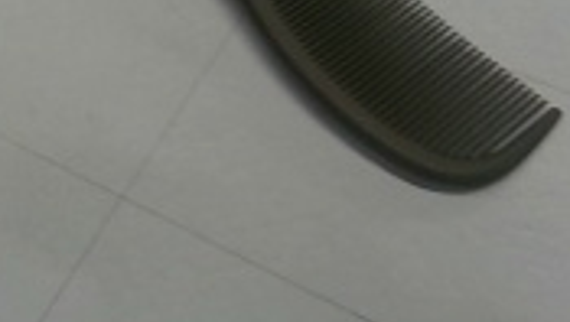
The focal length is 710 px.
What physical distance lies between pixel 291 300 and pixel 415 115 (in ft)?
0.225

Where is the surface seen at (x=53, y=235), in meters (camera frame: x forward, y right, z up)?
(0.204, -0.068, -0.022)

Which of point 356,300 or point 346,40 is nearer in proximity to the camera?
point 356,300

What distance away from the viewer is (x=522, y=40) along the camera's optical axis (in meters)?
0.234

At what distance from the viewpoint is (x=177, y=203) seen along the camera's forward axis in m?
0.208

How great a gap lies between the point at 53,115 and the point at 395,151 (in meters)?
0.107

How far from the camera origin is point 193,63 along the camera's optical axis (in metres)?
0.230

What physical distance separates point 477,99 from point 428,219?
0.043 meters

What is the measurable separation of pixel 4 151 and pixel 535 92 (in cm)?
16.6

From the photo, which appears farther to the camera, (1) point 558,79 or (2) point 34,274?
(1) point 558,79

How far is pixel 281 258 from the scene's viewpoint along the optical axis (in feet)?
0.661

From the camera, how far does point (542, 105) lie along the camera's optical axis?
22.1cm

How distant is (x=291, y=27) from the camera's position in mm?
231

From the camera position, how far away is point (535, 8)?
9.42 inches

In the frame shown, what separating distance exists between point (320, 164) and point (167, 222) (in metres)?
0.049

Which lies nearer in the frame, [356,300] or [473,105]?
[356,300]

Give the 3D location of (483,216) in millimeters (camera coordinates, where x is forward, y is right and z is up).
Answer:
(207, 56, -16)

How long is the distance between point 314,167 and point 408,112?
0.034 m

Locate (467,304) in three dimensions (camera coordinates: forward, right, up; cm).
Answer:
(19.6, 4.9, -3.9)

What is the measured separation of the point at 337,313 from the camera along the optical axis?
0.637 feet

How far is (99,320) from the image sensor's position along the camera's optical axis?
19.3 centimetres
